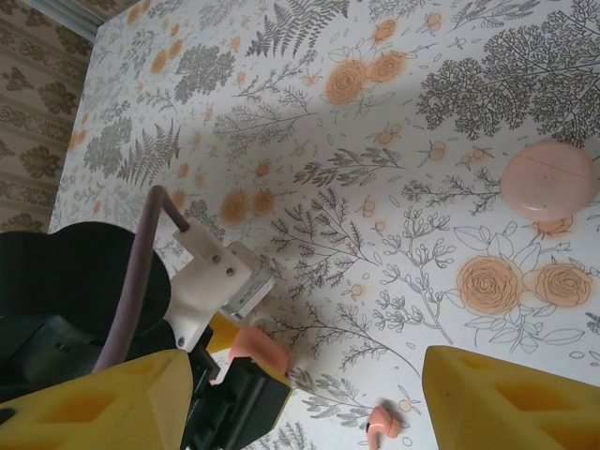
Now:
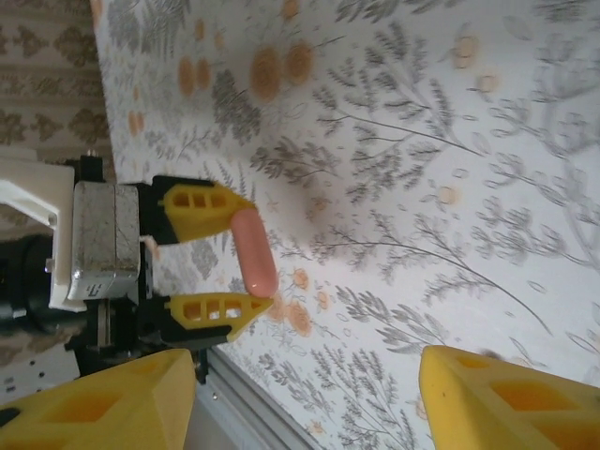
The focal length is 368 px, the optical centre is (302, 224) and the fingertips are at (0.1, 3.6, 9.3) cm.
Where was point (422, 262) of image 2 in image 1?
[340, 337]
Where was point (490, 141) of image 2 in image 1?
[382, 257]
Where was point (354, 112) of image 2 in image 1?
[300, 237]
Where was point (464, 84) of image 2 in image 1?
[368, 225]
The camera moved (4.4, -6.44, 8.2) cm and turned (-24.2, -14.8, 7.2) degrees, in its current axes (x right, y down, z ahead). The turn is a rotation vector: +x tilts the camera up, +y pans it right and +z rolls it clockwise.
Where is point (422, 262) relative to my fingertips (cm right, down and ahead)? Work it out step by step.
In image 1: (340, 337)
Lens distortion: small
Without the rotation = (340, 337) rotated by (24.2, 14.8, -7.2) degrees = (444, 167)
Shift in y = 167 - 262 = -95 px
Pixels from centre = 167 - 224 = -57 px
Depth = (focal length · move down - pixels from centre · move ahead) / shift = (368 · (-6.44) - (-57) · 8.2) / (-95) = (-2369.92 - (-467.4)) / (-95) = -1902.52 / (-95) = 20.0 cm
Right of the camera = (x - centre x) · depth / focal length = (422 - 302) · 20.0 / 368 = 6.5 cm
Down from the camera = (y - centre y) · depth / focal length = (262 - 224) · 20.0 / 368 = 2.1 cm
From the fingertips = (right, down, depth) - fingertips = (6.5, 2.1, 20.0) - (0.1, 3.6, 9.3) = (6.4, -1.5, 10.7) cm
Between the fingers? no
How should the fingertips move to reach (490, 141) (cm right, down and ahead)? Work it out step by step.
In image 1: (382, 257)
Lens distortion: small
Without the rotation = (382, 257) rotated by (24.2, 14.8, -7.2) degrees = (494, 72)
Shift in y = 72 - 141 = -69 px
Pixels from centre = 72 - 224 = -152 px
Depth = (focal length · move down - pixels from centre · move ahead) / shift = (368 · (-6.44) - (-152) · 8.2) / (-69) = (-2369.92 - (-1246.4)) / (-69) = -1123.52 / (-69) = 16.3 cm
Right of the camera = (x - centre x) · depth / focal length = (490 - 302) · 16.3 / 368 = 8.3 cm
Down from the camera = (y - centre y) · depth / focal length = (141 - 224) · 16.3 / 368 = -3.7 cm
From the fingertips = (right, down, depth) - fingertips = (8.3, -3.7, 16.3) - (0.1, 3.6, 9.3) = (8.2, -7.3, 7.0) cm
Between the fingers? no
